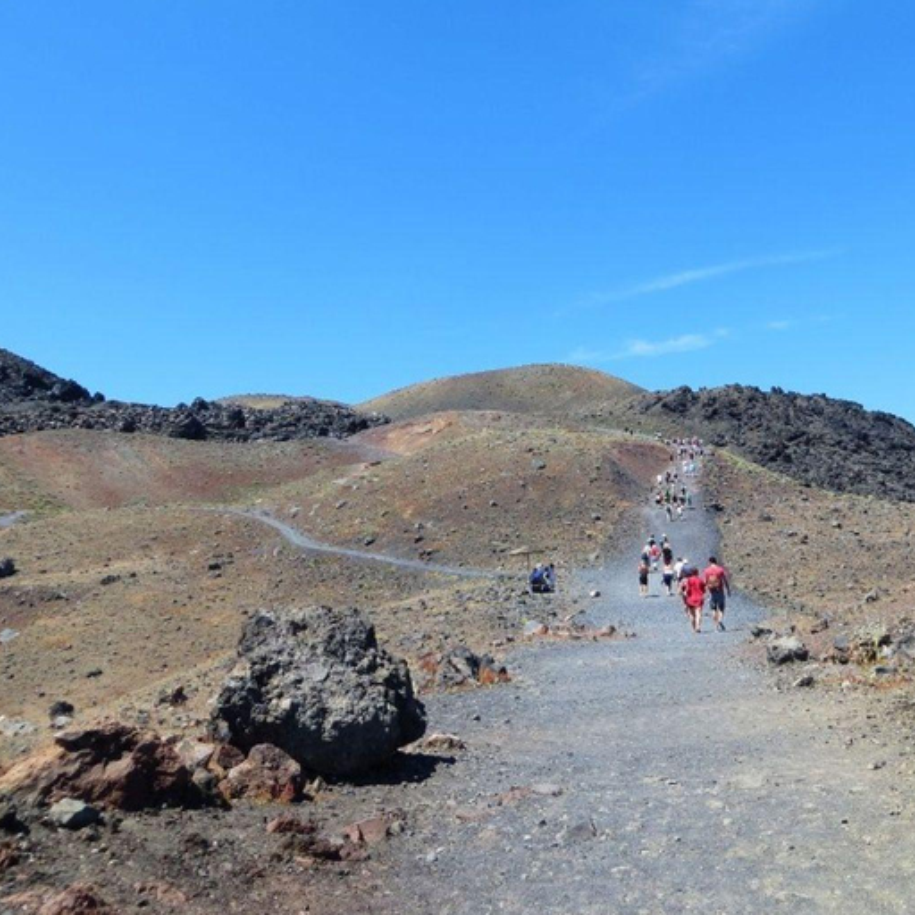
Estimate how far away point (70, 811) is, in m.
6.078
